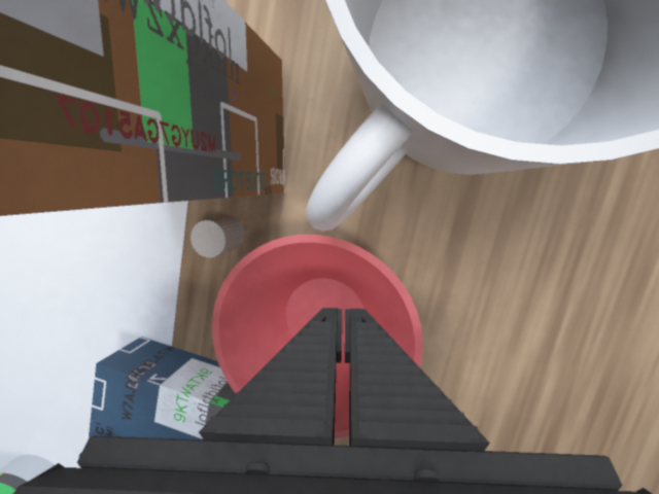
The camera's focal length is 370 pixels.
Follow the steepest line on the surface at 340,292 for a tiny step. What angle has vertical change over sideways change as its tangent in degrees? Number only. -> 0
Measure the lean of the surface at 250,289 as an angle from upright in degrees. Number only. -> 38
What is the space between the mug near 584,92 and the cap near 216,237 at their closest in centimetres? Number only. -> 5.0
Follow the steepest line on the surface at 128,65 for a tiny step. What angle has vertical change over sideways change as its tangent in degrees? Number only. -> 90
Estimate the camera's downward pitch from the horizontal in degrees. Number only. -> 75
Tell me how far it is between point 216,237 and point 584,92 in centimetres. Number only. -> 15.2
